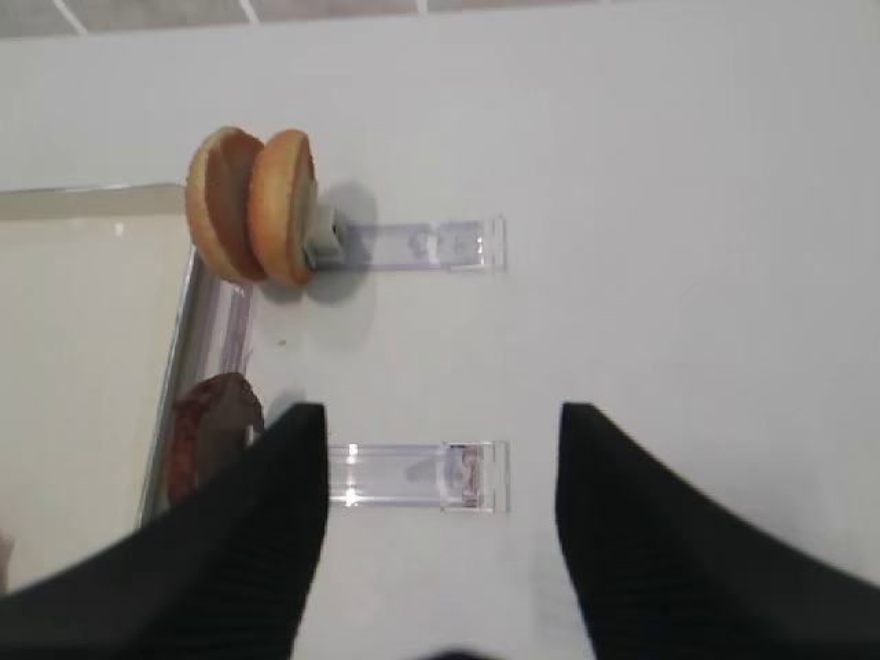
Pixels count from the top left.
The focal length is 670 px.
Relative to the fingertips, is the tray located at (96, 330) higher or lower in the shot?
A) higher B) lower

A) higher

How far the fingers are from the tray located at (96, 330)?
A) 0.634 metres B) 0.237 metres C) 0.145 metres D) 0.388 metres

D) 0.388 metres

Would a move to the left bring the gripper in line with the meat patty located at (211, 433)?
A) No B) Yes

B) Yes

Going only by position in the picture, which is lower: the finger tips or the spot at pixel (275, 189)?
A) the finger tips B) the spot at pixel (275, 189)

A) the finger tips

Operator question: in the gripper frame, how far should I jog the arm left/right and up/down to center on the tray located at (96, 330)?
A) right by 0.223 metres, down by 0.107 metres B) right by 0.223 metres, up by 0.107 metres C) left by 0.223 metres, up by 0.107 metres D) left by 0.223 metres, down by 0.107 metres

D) left by 0.223 metres, down by 0.107 metres

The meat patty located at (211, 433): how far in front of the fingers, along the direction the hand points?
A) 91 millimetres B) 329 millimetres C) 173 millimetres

C) 173 millimetres

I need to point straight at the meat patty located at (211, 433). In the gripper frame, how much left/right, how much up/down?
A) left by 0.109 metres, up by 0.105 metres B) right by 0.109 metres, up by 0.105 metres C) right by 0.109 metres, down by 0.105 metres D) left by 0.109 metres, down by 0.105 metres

D) left by 0.109 metres, down by 0.105 metres

